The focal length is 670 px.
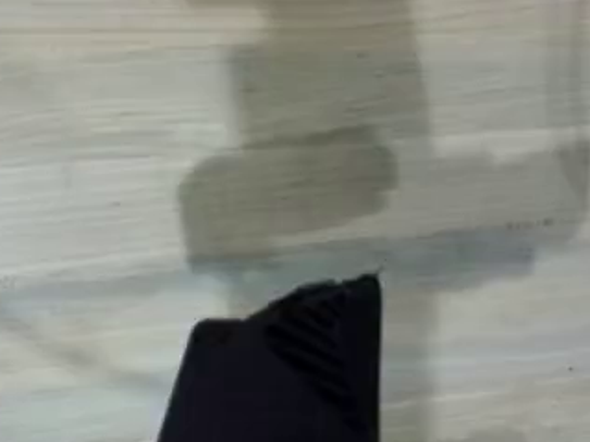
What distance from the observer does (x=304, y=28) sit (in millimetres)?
282

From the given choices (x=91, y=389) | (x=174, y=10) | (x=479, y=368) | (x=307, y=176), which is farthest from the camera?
(x=479, y=368)

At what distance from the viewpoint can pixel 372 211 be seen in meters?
0.310

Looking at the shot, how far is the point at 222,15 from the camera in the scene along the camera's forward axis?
0.911 ft

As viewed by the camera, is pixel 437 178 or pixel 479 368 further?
pixel 479 368

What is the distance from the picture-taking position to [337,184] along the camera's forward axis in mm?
304

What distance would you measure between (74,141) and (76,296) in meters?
0.069

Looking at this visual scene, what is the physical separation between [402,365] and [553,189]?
0.381 feet

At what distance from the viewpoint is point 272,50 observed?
0.284m

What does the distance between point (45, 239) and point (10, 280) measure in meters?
0.024

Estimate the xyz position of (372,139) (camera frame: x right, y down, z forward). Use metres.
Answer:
(0.035, -0.036, 0.300)

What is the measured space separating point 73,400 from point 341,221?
0.486 ft

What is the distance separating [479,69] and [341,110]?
0.065 m

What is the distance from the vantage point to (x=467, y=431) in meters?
0.355

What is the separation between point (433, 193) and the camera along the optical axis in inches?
12.22

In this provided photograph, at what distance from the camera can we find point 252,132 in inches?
11.54

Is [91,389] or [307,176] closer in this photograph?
[307,176]

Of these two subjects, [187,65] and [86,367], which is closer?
[187,65]

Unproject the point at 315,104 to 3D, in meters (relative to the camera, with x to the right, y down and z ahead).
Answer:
(0.009, -0.050, 0.292)

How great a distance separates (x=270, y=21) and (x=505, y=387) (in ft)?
0.725

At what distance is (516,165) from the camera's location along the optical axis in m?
0.310

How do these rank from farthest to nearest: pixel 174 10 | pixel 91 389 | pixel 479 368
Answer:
pixel 479 368 > pixel 91 389 > pixel 174 10

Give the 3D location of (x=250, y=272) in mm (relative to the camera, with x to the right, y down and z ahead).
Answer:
(-20, 24, 313)
